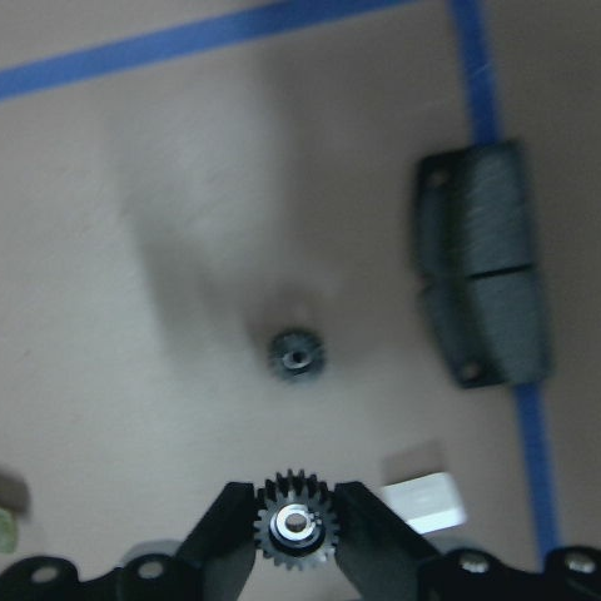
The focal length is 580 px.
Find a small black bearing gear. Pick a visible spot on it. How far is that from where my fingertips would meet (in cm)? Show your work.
Where the fingertips would meet: at (292, 511), depth ≈ 16.0 cm
Small black bearing gear: at (296, 525), depth ≈ 13.0 cm
Ahead = object depth − fingertip depth = 13.0 − 16.0 = -3.0 cm
Right of the fingertips ≈ -0.2 cm
Down from the fingertips ≈ -0.7 cm
Distance = √(ahead² + right² + down²) = √((-3.0)² + (-0.2)² + (-0.7)²) = 3.1 cm
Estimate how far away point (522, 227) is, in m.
0.197
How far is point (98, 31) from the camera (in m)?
0.207
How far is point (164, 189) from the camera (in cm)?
22.0
